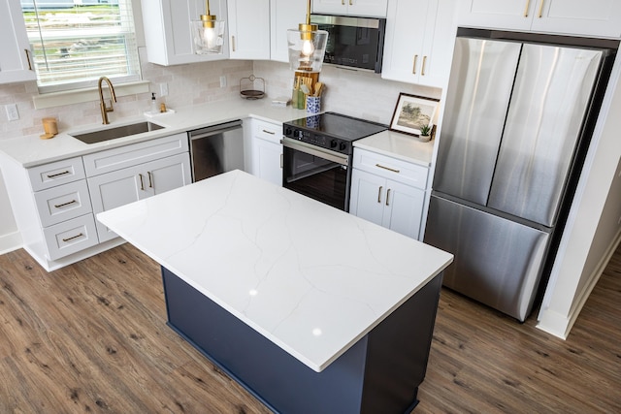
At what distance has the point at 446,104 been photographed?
109 inches

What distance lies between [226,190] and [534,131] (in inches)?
67.2

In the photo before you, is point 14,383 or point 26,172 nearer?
point 14,383

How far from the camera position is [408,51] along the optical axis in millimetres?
3236

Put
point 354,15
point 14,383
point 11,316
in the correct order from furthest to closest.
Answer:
point 354,15, point 11,316, point 14,383

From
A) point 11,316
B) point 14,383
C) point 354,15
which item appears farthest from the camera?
point 354,15

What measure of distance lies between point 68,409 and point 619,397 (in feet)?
9.22

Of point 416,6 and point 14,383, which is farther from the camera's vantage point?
point 416,6

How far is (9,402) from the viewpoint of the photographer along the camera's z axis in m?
2.27

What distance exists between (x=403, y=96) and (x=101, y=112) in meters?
2.46

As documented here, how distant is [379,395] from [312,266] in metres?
0.62

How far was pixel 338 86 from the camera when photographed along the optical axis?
13.5 ft

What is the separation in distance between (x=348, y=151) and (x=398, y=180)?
1.46ft

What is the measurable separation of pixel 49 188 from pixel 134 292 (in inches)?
35.5

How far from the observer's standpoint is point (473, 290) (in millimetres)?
3039

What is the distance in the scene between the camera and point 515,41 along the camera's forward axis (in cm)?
243

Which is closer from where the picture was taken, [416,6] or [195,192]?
[195,192]

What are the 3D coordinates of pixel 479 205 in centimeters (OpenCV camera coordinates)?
(105, -1, 283)

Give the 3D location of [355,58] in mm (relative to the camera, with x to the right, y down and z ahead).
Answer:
(340, -1118, 3443)

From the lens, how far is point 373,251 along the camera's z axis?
2.01m

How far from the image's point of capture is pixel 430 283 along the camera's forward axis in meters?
2.00

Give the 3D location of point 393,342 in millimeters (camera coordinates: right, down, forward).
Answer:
(343, 561, 1889)

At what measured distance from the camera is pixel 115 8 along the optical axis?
3666 mm
